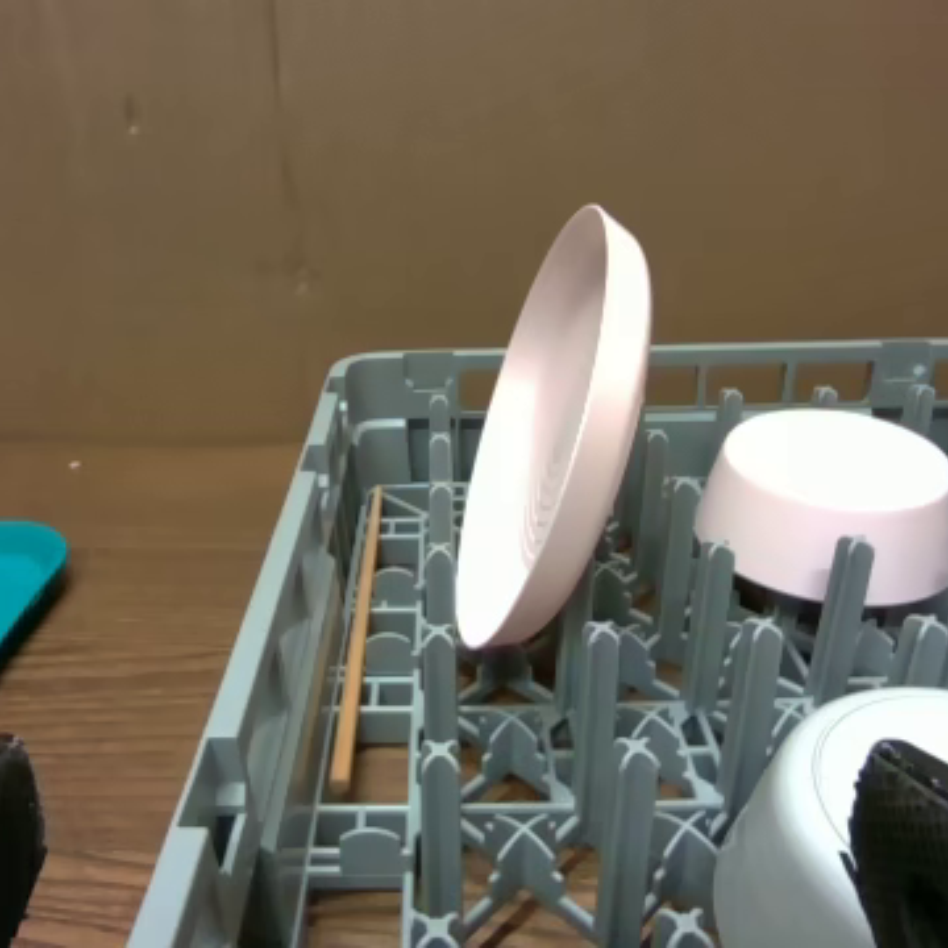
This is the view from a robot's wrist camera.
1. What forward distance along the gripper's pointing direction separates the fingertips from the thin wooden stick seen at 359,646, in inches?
9.3 inches
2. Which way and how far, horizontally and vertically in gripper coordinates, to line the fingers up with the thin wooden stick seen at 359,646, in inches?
left by 1.5 inches, then down by 6.0 inches
